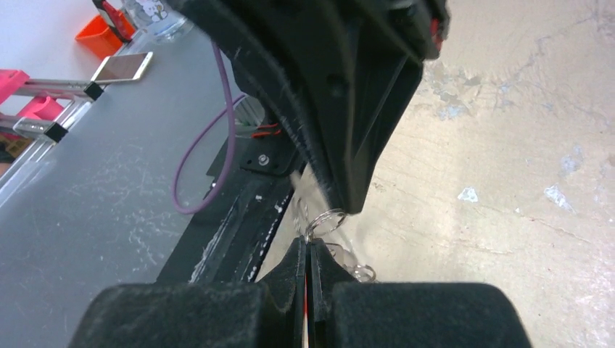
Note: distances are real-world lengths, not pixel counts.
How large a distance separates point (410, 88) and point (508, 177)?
206 mm

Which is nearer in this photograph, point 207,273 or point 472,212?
point 472,212

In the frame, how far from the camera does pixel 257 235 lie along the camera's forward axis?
34.5 cm

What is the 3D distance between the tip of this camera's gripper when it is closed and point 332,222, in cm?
18.2

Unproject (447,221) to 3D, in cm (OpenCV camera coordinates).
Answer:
(12.5, 4.0, 29.2)

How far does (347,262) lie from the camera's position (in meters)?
0.300

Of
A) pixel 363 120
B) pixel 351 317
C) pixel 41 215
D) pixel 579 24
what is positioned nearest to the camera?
pixel 351 317

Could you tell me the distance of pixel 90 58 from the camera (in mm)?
2232

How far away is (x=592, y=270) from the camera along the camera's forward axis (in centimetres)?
23.8

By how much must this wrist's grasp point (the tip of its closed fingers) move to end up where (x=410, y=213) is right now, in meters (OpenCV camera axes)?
(0.097, 0.008, 0.159)

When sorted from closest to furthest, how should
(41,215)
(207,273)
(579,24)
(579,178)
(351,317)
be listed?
(351,317) → (579,178) → (207,273) → (579,24) → (41,215)

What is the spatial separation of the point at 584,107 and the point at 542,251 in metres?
0.166

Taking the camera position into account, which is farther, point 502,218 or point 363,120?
point 502,218

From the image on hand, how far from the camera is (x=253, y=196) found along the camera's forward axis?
0.373 meters

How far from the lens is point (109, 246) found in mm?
398

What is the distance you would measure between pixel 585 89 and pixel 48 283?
0.663 m

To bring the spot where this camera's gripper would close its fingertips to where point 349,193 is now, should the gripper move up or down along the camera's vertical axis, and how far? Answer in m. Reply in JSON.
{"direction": "up", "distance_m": 0.019}

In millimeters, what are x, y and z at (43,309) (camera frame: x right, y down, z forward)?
(-325, 157, 374)

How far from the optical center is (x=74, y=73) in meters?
2.154

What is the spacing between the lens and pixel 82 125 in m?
0.586

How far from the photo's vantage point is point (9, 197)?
527 millimetres

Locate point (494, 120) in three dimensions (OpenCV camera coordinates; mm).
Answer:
(195, -62, 335)

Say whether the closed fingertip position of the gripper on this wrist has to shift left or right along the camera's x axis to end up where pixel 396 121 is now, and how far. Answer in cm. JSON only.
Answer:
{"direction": "right", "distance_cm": 4.3}

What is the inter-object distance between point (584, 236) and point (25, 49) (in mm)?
2735

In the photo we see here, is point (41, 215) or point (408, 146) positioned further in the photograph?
point (41, 215)

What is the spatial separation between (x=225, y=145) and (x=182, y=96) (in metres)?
0.172

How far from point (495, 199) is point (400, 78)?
20.1cm
